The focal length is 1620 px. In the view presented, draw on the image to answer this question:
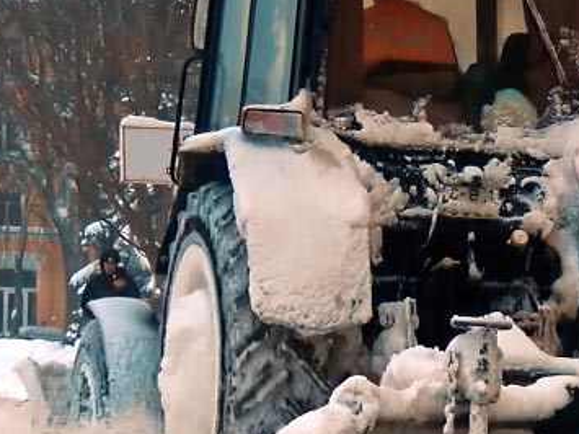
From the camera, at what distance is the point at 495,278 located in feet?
19.4

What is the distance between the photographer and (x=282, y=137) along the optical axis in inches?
219

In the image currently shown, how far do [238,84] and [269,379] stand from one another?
157cm

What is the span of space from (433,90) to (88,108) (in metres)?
13.7

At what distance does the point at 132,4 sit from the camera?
61.9ft

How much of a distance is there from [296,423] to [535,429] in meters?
0.80

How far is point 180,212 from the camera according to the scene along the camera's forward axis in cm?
635

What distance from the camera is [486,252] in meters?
5.89

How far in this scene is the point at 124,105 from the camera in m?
19.3

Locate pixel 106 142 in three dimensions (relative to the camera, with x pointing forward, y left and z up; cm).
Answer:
(1946, 220, 89)

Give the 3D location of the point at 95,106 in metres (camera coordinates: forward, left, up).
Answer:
(19.48, 2.33, 1.32)

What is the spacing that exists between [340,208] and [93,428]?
71.1 inches

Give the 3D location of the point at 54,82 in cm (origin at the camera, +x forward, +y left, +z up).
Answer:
(2018, 292, 167)

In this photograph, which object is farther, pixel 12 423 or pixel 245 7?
pixel 12 423

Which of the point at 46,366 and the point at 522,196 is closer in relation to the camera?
the point at 522,196

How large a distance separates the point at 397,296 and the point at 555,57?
1.16 m

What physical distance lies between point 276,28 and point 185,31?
12.8m

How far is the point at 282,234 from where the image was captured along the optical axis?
522cm

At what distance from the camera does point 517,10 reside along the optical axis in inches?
247

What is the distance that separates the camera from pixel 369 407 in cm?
483
